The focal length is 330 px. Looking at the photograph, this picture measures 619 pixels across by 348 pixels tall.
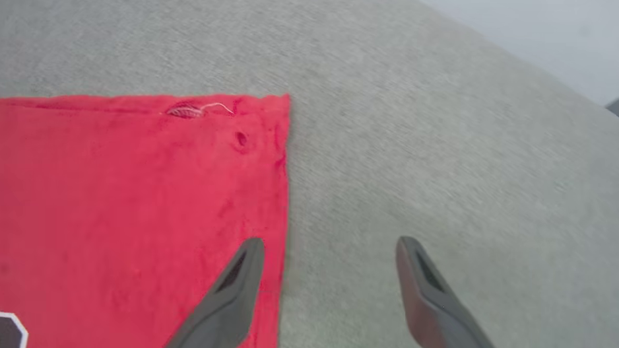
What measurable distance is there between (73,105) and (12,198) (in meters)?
0.067

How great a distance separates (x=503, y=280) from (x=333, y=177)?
140mm

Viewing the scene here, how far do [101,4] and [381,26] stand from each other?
0.224 metres

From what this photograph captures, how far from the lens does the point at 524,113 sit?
0.877 ft

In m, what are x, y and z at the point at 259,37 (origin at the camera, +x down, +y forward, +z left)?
(-0.106, 0.261, 0.040)

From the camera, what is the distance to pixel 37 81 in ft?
0.760

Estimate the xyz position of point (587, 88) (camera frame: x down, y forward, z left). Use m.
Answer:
(-0.110, 0.403, -0.356)

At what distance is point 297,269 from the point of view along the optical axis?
21.0 centimetres

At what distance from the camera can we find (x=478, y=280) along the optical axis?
0.218 m

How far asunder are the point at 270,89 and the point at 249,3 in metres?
0.084

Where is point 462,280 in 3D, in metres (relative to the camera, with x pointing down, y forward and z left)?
(0.073, 0.217, -0.105)

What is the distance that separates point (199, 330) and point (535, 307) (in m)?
0.242

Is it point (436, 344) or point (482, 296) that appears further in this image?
point (482, 296)

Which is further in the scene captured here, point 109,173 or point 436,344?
point 109,173

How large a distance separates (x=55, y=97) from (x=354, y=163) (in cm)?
20.3

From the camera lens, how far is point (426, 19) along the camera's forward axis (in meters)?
0.286

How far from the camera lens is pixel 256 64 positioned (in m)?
0.252

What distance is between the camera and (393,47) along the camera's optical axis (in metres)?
0.270

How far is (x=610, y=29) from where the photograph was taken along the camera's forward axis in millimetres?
336

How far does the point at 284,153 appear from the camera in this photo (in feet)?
0.721
